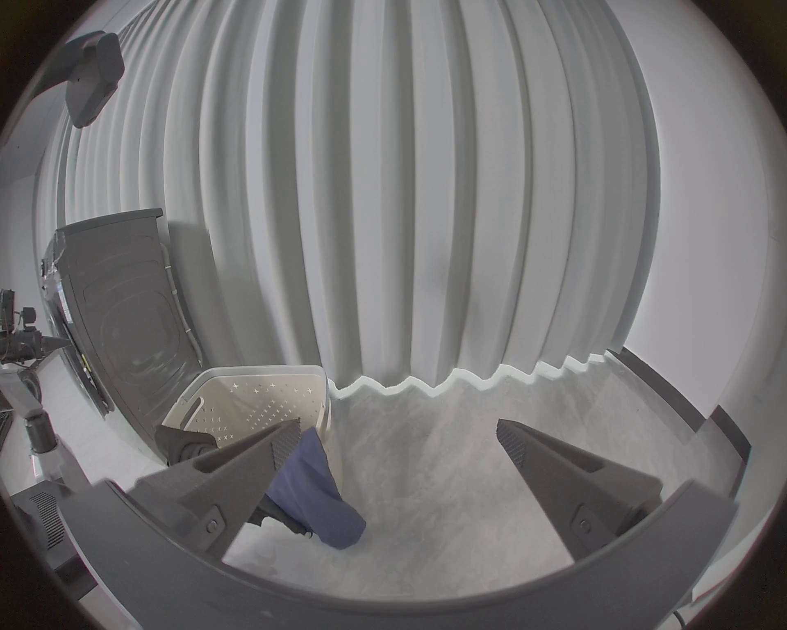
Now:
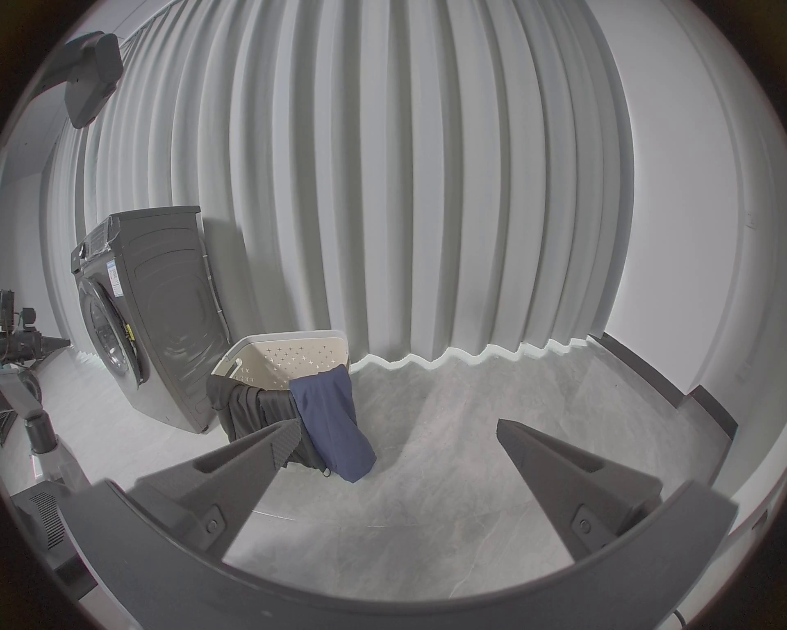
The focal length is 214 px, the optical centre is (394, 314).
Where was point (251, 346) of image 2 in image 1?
[214, 381]
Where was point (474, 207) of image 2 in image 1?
[489, 203]
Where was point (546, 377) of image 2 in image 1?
[565, 404]
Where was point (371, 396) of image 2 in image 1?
[363, 432]
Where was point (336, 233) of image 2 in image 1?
[317, 237]
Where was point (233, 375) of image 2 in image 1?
[192, 420]
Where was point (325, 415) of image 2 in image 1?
[294, 494]
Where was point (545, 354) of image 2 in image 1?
[562, 375]
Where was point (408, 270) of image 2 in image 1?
[408, 281]
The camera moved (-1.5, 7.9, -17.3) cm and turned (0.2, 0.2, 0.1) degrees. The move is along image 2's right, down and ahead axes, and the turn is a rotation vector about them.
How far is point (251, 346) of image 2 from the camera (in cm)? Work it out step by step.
In image 1: (214, 381)
Lens distortion: too large to triangulate
Estimated depth ≈ 64.4 cm
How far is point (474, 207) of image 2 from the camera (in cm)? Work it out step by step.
In image 1: (489, 203)
Lens distortion: too large to triangulate
Estimated depth ≈ 83.0 cm
